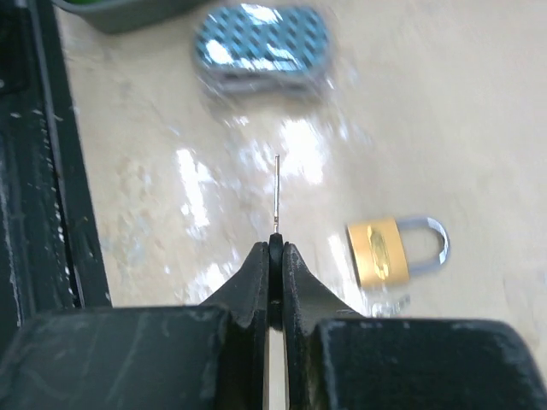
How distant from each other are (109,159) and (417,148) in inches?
14.34

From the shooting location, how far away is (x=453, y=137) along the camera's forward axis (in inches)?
14.78

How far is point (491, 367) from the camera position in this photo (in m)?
0.03

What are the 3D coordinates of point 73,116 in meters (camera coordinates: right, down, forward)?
(-0.265, -0.120, 0.426)

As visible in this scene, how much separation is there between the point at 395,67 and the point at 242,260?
29.1 centimetres

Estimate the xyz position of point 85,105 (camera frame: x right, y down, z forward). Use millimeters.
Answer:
(-250, -134, 427)

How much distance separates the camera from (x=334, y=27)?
1.367ft

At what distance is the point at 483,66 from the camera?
15.34 inches

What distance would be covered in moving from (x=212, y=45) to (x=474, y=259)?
1.174 feet

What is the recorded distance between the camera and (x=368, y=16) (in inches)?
16.37

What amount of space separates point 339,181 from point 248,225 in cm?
11.3

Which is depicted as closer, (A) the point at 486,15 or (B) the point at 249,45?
(B) the point at 249,45

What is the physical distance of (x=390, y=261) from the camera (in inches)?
13.38

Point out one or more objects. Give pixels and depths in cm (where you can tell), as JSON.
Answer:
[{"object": "brass padlock", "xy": [389, 248], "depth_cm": 34.3}, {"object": "key", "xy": [276, 192]}, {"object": "blue patterned case", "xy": [261, 43], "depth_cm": 35.5}]

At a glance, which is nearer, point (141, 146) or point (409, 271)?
point (409, 271)

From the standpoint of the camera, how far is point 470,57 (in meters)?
0.39

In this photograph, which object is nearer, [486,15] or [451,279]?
[451,279]

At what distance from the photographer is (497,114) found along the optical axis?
376mm
